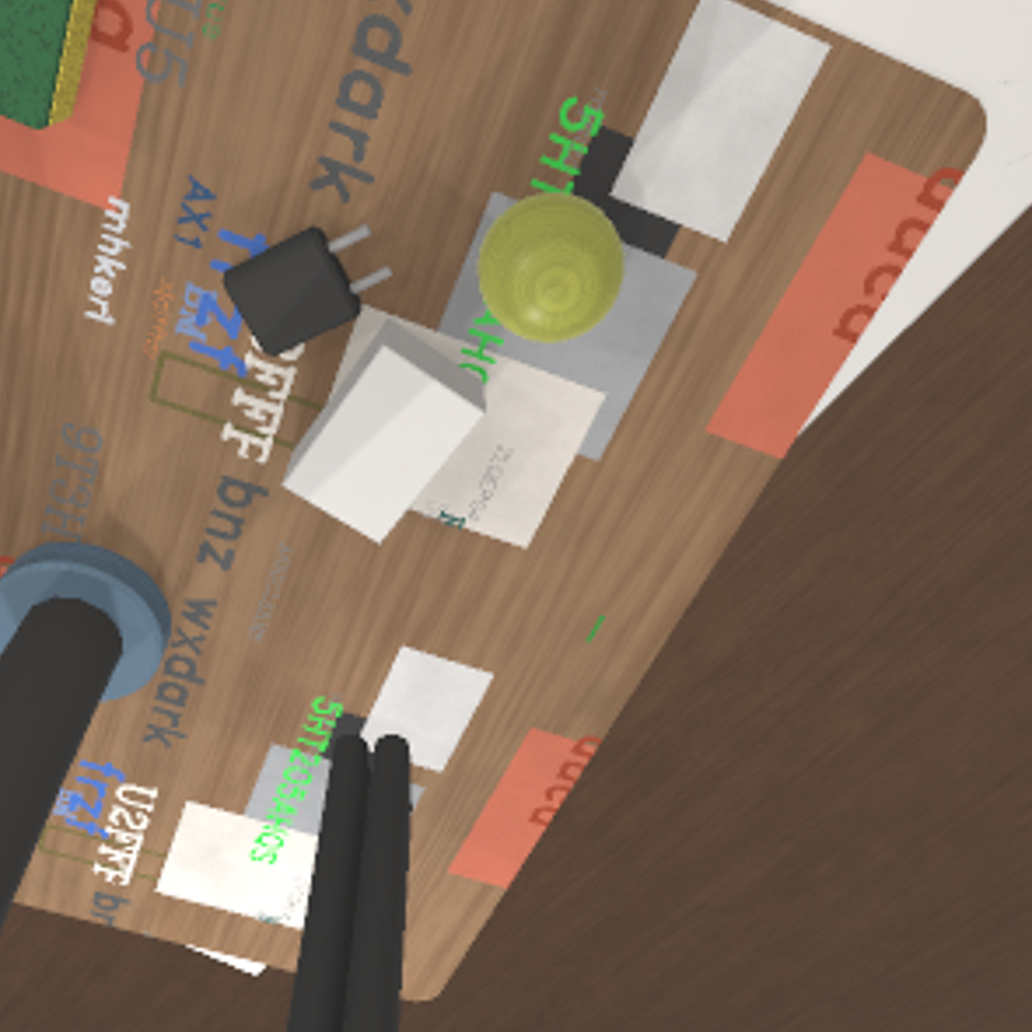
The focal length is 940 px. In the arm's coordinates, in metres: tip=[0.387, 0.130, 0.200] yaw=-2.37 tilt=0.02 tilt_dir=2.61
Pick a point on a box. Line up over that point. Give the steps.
Box: pixel (386, 432)
Spot straight below the gripper: (425, 260)
Error right in the picture ≈ -0.017 m
Error up in the picture ≈ -0.063 m
Picture right, in the arm's axes = (cos(yaw), sin(yaw)) = (cos(-2.37), sin(-2.37)) = (-0.717, -0.697)
Picture up, in the arm's axes = (-sin(yaw), cos(yaw)) = (0.697, -0.717)
Move = error right × picture right + error up × picture up = -0.017 × (-0.717, -0.697) + (-0.063) × (0.697, -0.717) = (-0.032, 0.057) m
New position = tip + move = (0.387, 0.130) + (-0.032, 0.057) = (0.355, 0.187) m
Distance to move = √((-0.032)² + 0.057²) = 0.065 m
Already lined up (within 0.02 m)? 0.065 ≥ 0.02, so no
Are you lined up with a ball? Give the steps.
Ball: pixel (550, 267)
Spot straight below the gripper: (425, 260)
Error right in the picture ≈ 0.047 m
Error up in the picture ≈ 0.013 m
Picture right, in the arm's axes = (cos(yaw), sin(yaw)) = (cos(-2.37), sin(-2.37)) = (-0.717, -0.697)
Picture up, in the arm's axes = (-sin(yaw), cos(yaw)) = (0.697, -0.717)
Move = error right × picture right + error up × picture up = 0.047 × (-0.717, -0.697) + 0.013 × (0.697, -0.717) = (-0.025, -0.042) m
New position = tip + move = (0.387, 0.130) + (-0.025, -0.042) = (0.362, 0.088) m
Distance to move = √((-0.025)² + (-0.042)²) = 0.049 m
Lined up (within 0.02 m)? 0.049 ≥ 0.02, so no
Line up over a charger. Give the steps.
Charger: pixel (299, 288)
Spot straight below the gripper: (425, 260)
Error right in the picture ≈ -0.051 m
Error up in the picture ≈ -0.006 m
Picture right, in the arm's axes = (cos(yaw), sin(yaw)) = (cos(-2.37), sin(-2.37)) = (-0.717, -0.697)
Picture up, in the arm's axes = (-sin(yaw), cos(yaw)) = (0.697, -0.717)
Move = error right × picture right + error up × picture up = -0.051 × (-0.717, -0.697) + (-0.006) × (0.697, -0.717) = (0.032, 0.040) m
New position = tip + move = (0.387, 0.130) + (0.032, 0.040) = (0.419, 0.170) m
Distance to move = √(0.032² + 0.040²) = 0.051 m
Already lined up (within 0.02 m)? 0.051 ≥ 0.02, so no
